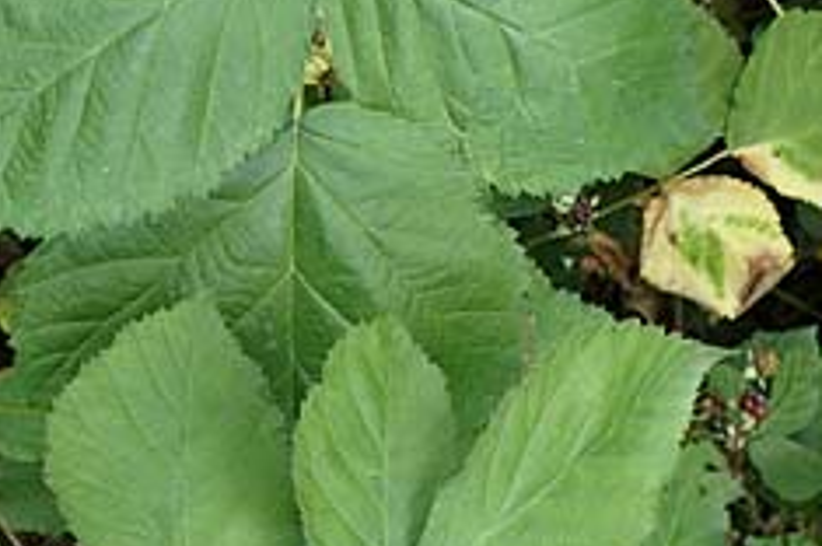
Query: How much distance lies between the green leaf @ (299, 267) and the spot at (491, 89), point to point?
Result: roughly 54 mm
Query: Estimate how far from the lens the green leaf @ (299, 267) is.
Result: roughly 607 mm
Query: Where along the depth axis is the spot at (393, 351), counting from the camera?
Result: roughly 574 mm
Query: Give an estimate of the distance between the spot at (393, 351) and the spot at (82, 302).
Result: roughly 76 mm
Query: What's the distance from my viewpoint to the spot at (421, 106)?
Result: roughly 594 mm
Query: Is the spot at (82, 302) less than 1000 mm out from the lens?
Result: yep
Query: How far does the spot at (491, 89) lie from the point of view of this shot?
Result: roughly 591 mm
